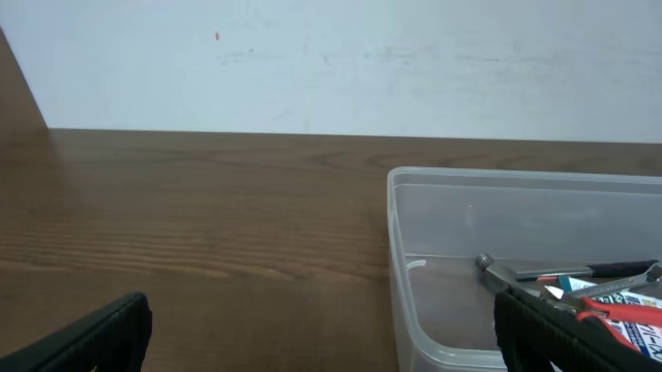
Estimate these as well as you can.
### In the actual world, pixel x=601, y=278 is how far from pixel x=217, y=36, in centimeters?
59.3 cm

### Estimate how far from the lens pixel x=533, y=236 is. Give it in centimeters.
33.5 cm

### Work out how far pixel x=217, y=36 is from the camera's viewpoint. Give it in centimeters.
53.3 cm

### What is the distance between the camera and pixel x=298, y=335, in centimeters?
27.2 cm

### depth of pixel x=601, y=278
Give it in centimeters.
32.6 cm

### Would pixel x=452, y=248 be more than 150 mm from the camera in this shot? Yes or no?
Yes

